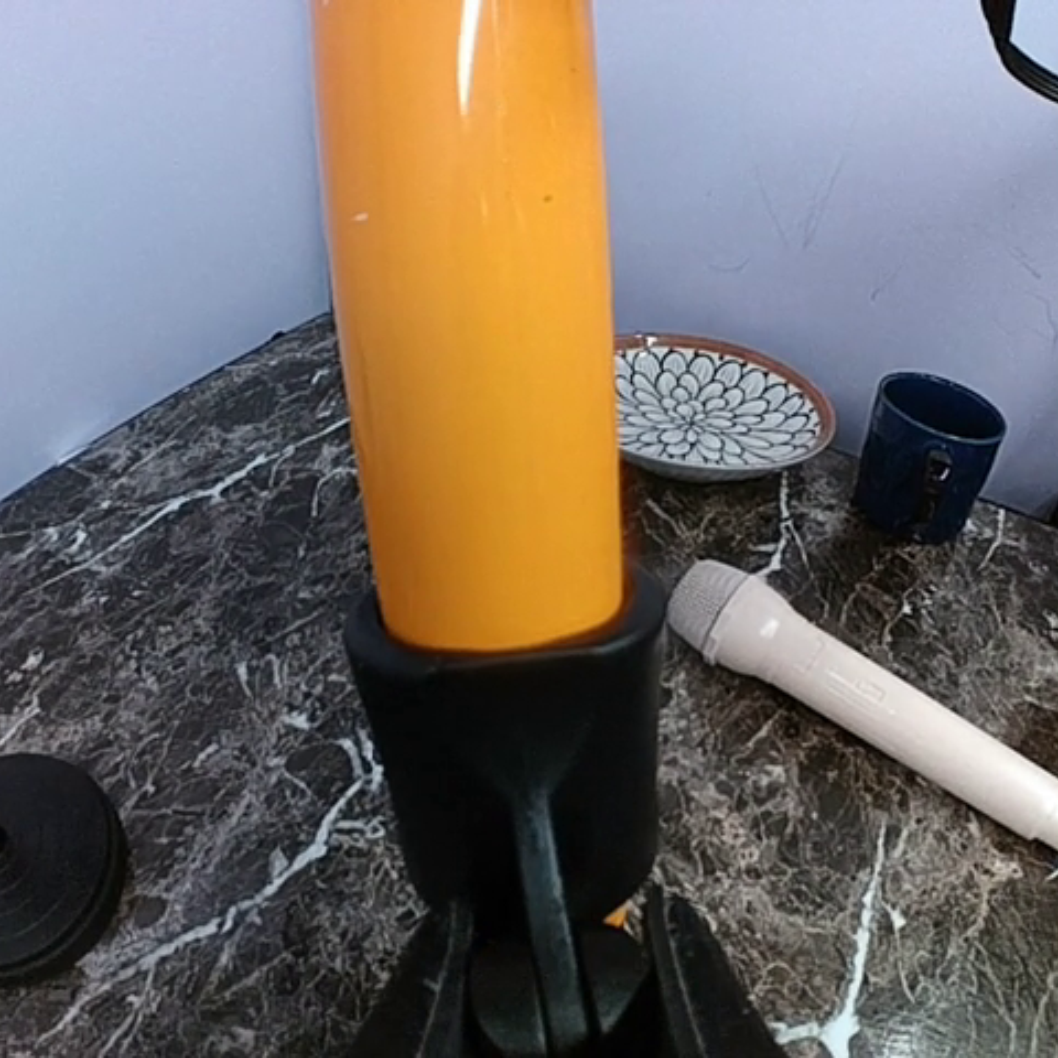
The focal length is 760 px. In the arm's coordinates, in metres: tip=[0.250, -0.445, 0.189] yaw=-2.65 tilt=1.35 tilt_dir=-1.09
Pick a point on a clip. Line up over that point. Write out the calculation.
Clip: pixel (521, 739)
Going straight down, the gripper lands at: (561, 933)
Error right in the picture ≈ -0.007 m
Error up in the picture ≈ 0.008 m
Picture right, in the arm's axes = (cos(yaw), sin(yaw)) = (cos(-2.65), sin(-2.65)) = (-0.882, -0.472)
Picture up, in the arm's axes = (-sin(yaw), cos(yaw)) = (0.472, -0.882)
Move = error right · picture right + error up · picture up = -0.007 · (-0.882, -0.472) + 0.008 · (0.472, -0.882) = (0.010, -0.004) m
Goal = tip + move = (0.250, -0.445) + (0.010, -0.004) = (0.260, -0.449) m
Length of the move = √(0.010² + (-0.004)²) = 0.011 m
Lined up already (within 0.02 m)? 0.011 < 0.02, so yes
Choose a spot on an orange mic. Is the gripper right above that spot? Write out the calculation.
Orange mic: pixel (477, 309)
Going straight down, the gripper lands at: (561, 933)
Error right in the picture ≈ -0.012 m
Error up in the picture ≈ 0.026 m
Picture right, in the arm's axes = (cos(yaw), sin(yaw)) = (cos(-2.65), sin(-2.65)) = (-0.882, -0.472)
Picture up, in the arm's axes = (-sin(yaw), cos(yaw)) = (0.472, -0.882)
Move = error right · picture right + error up · picture up = -0.012 · (-0.882, -0.472) + 0.026 · (0.472, -0.882) = (0.023, -0.017) m
Goal = tip + move = (0.250, -0.445) + (0.023, -0.017) = (0.273, -0.462) m
Length of the move = √(0.023² + (-0.017)²) = 0.029 m
Lined up (within 0.02 m)? 0.029 ≥ 0.02, so no
